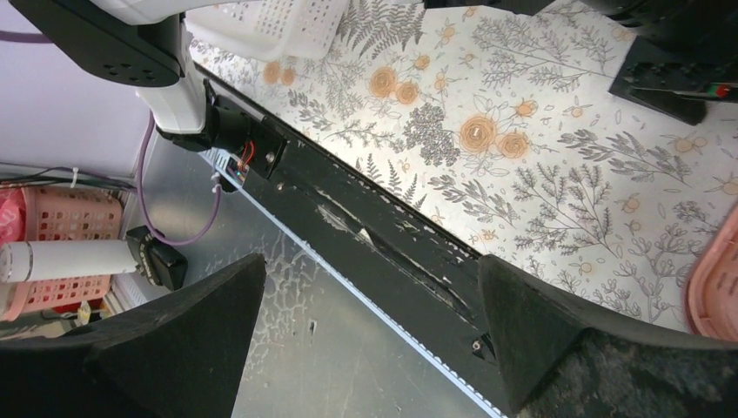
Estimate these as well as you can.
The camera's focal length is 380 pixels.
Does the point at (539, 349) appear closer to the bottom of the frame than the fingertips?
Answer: yes
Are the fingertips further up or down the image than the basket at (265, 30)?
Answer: down
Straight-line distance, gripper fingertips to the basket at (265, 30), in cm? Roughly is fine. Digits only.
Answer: 42
